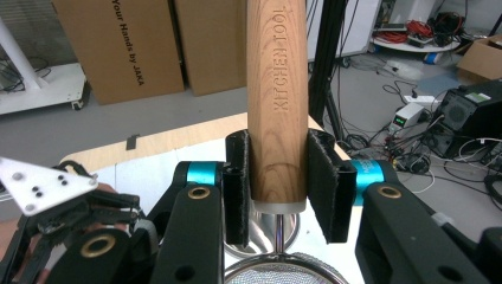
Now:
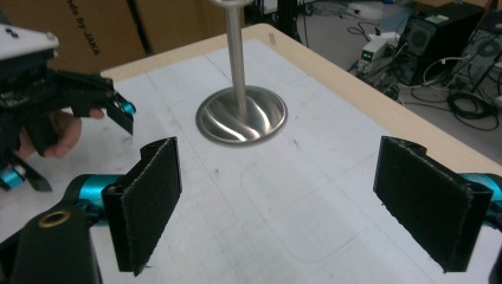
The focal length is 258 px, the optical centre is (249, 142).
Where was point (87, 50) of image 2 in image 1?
[133, 81]
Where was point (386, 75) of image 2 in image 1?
[418, 143]
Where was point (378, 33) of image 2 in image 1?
[414, 96]
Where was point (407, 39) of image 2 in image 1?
[444, 112]
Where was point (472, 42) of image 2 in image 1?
out of view
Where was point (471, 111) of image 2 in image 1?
out of view
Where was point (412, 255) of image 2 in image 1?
out of view
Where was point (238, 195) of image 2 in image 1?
out of view
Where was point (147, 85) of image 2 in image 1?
[174, 165]
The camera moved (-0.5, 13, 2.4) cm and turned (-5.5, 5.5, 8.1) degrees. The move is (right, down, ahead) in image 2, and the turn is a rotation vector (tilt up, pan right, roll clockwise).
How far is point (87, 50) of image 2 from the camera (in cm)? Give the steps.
Same point in image 1: (133, 81)
Lens distortion: small
Corrected for the turn = (133, 81) rotated by (5.5, -5.5, -8.1) degrees = (88, 71)
Parallax in y = 71 - 50 = 21 px
Pixels from centre = 71 - 142 = -71 px
Depth = (focal length * move down - pixels from centre * move ahead) / parallax = (258 * 13 - (-71) * 2.4) / 21 = (3354 - (-170.4)) / 21 = 3524.4 / 21 = 167.8 cm
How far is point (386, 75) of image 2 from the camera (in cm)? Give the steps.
Same point in image 1: (418, 143)
Lens distortion: small
Corrected for the turn = (418, 143) rotated by (5.5, -5.5, -8.1) degrees = (383, 98)
Parallax in y = 98 - 75 = 23 px
Pixels from centre = 98 - 142 = -44 px
Depth = (focal length * move down - pixels from centre * move ahead) / parallax = (258 * 13 - (-44) * 2.4) / 23 = (3354 - (-105.6)) / 23 = 3459.6 / 23 = 150.4 cm
